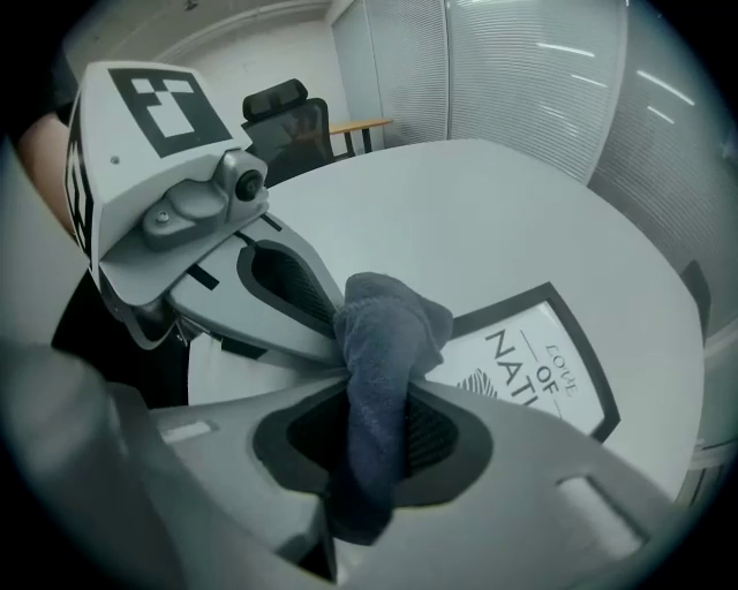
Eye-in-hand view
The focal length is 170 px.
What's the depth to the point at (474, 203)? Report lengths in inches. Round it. Depth: 9 in.
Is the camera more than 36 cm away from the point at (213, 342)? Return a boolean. false
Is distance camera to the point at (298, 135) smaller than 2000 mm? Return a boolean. true
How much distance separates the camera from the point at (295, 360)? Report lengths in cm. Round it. The camera is 9 cm from the point at (295, 360).
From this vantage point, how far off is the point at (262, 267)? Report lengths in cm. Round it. It's 11 cm away.
